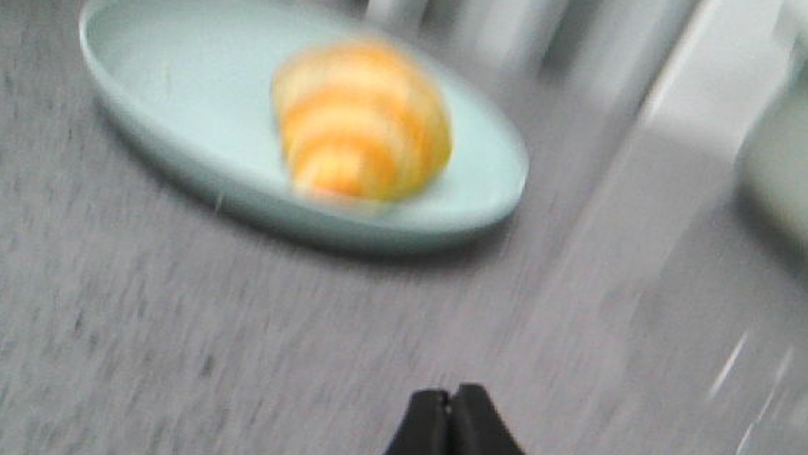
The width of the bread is 7 centimetres.
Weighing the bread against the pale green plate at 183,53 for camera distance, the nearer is the bread.
